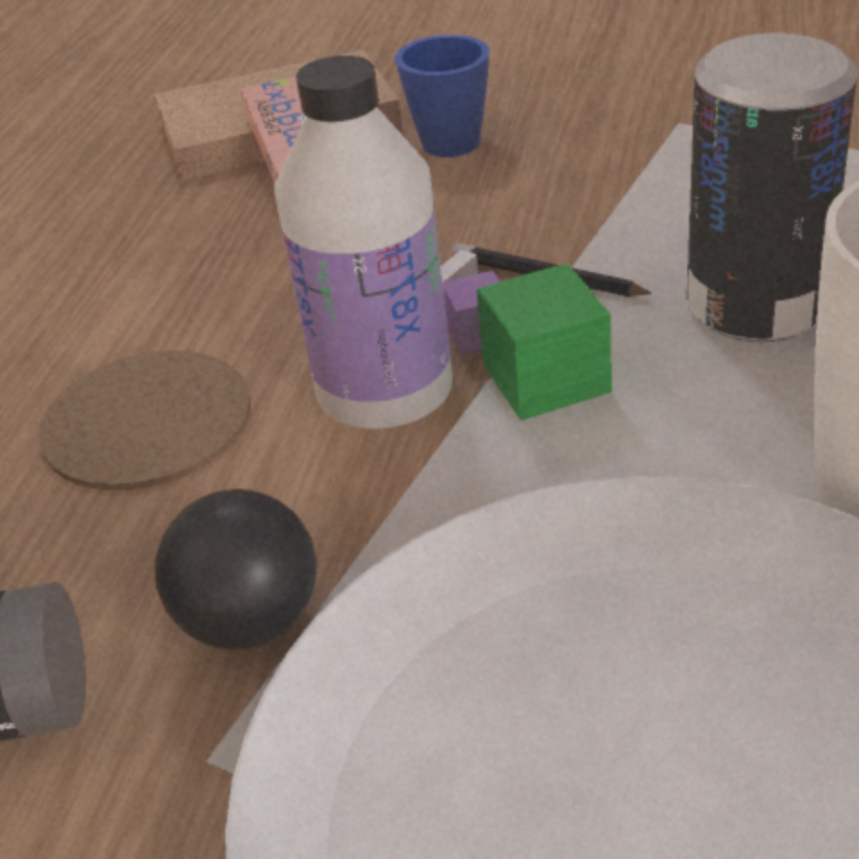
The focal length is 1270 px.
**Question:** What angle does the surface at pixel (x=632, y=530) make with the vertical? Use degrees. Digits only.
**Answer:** 58

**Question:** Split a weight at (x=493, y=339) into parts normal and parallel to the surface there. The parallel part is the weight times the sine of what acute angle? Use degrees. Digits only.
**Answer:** 90

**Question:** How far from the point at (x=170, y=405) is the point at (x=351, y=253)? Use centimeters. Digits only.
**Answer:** 12.9

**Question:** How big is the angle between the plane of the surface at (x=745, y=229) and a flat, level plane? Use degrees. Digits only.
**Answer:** 90

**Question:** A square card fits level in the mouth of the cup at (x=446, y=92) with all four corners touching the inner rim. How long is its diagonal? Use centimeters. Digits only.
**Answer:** 4.5

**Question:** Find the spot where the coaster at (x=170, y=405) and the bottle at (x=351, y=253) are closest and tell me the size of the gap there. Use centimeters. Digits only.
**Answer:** 2.9

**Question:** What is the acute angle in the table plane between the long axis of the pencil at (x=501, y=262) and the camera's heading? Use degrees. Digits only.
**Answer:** 56

